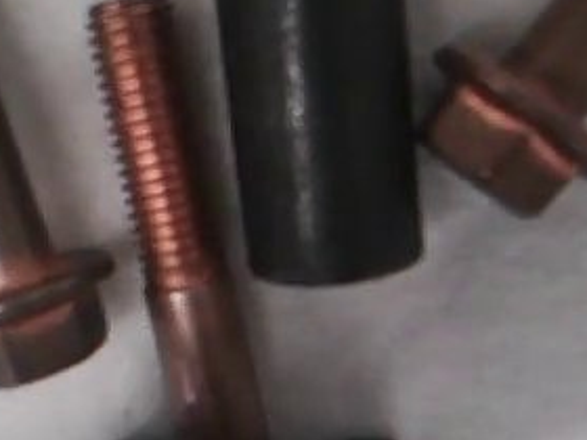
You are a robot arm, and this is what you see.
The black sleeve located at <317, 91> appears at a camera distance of 9 centimetres.
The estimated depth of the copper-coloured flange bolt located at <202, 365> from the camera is 10 centimetres.
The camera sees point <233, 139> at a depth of 10 centimetres.
